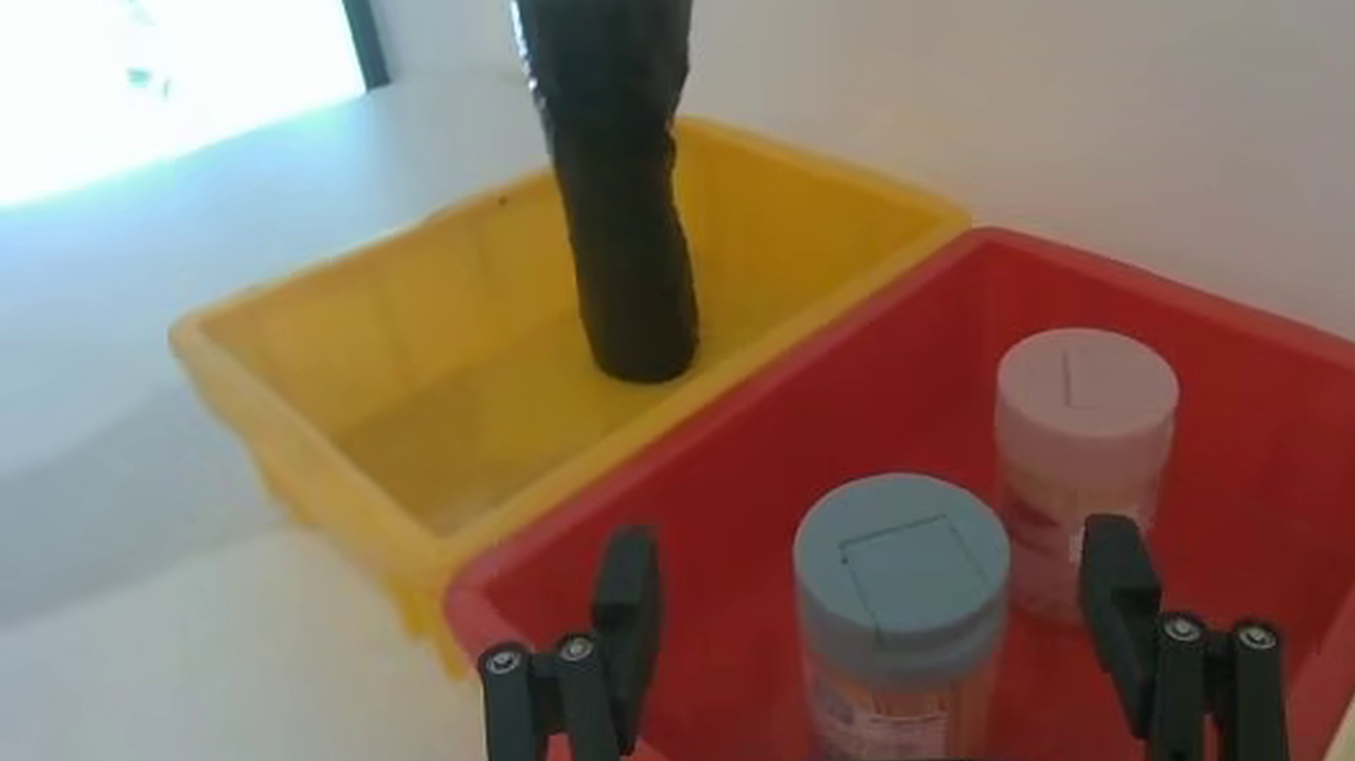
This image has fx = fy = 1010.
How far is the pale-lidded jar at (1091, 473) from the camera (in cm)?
28.2
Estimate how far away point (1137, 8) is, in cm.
37.7
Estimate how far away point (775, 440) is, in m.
0.32
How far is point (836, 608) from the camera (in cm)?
21.5
